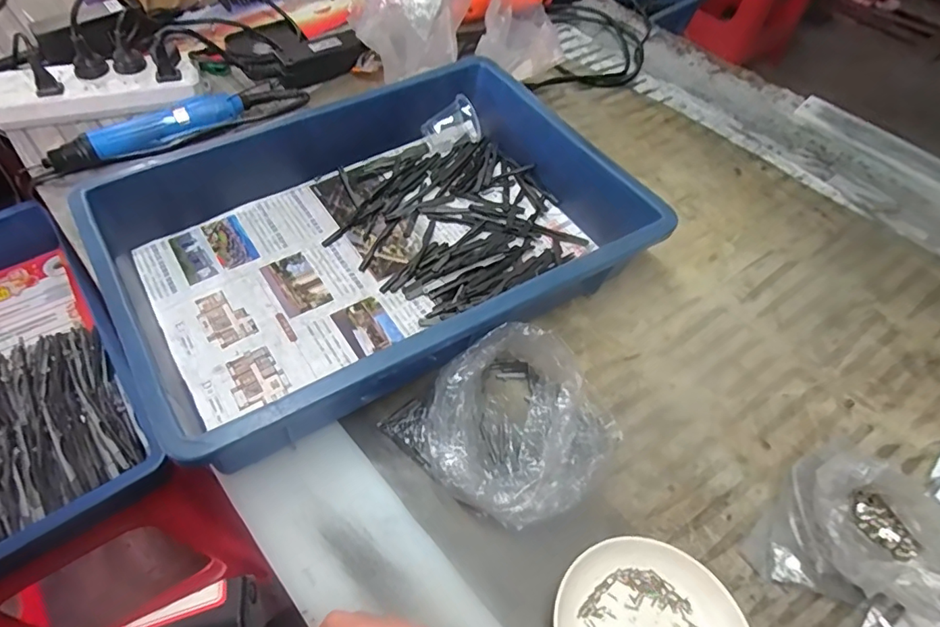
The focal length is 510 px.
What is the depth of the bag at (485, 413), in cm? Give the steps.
Edge pixels: (431, 478), (572, 354)
True size: about 13.7 cm
Size in pixels = sqrt((572 - 431)^2 + (478 - 354)^2) = 188 px
Distance from the camera = focal length * true size / size in pixels = 510 * 13.7 / 188 = 37.2 cm
